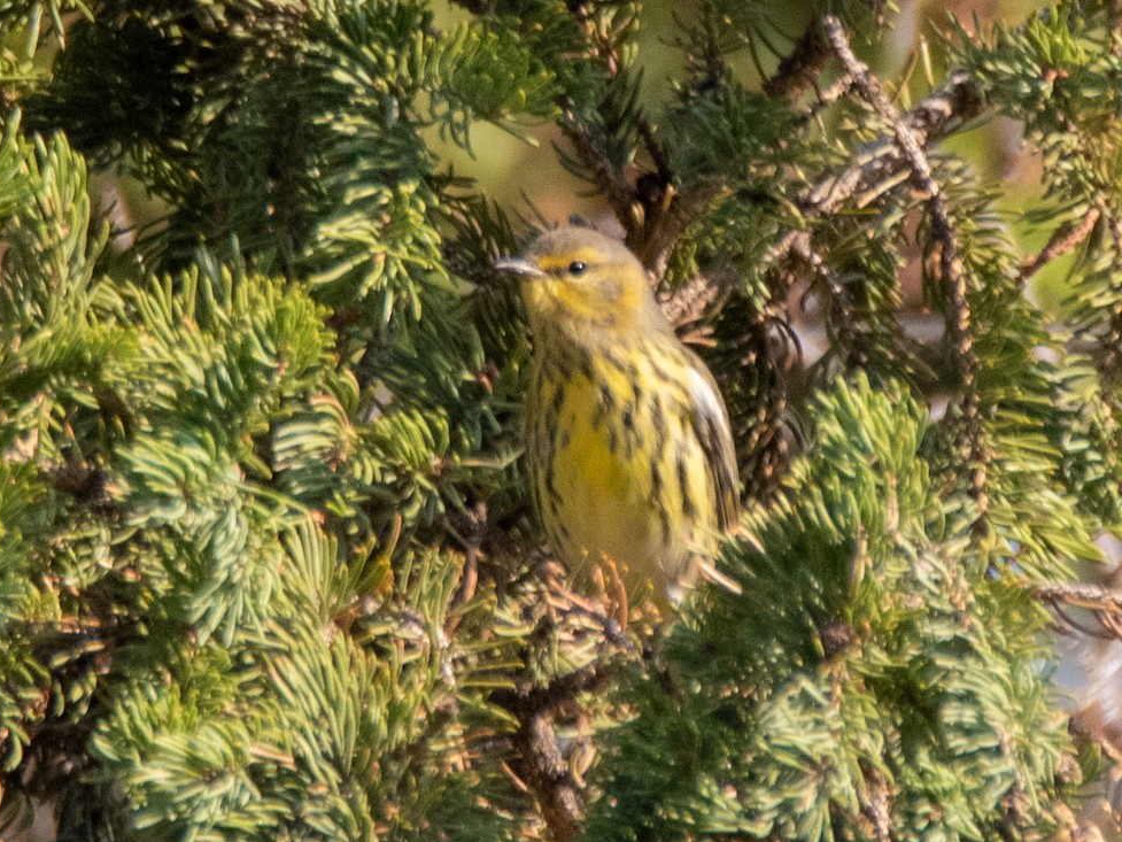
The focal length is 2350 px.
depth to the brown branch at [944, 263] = 0.455m
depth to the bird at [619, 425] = 0.553m
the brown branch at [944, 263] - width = 0.005m
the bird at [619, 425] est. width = 0.046m
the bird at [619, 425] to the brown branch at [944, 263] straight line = 0.116m
